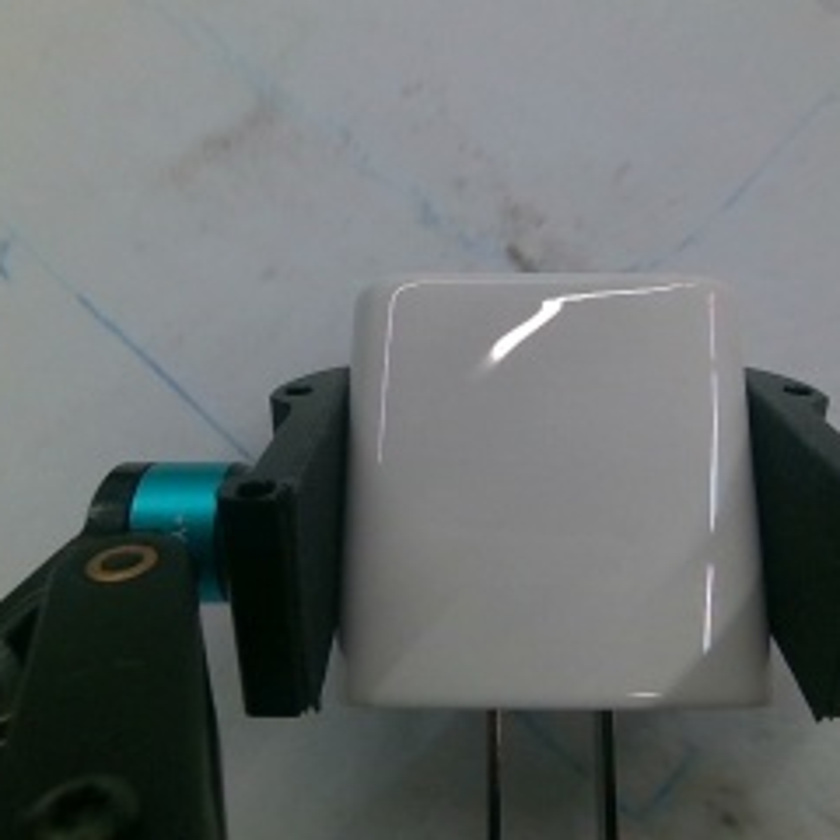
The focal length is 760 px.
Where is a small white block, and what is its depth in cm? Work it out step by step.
Pixel: (551, 558)
Edge pixels: (556, 278), (556, 705)
Span in the image = 705 - 278 = 427 px
Physical span ≈ 5.0 cm
Distance from the camera = focal length × physical span / span in the image = 760 × 5.0 / 427 = 8.9 cm
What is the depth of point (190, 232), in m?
0.14
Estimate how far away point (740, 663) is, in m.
0.09
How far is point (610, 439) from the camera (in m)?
0.09
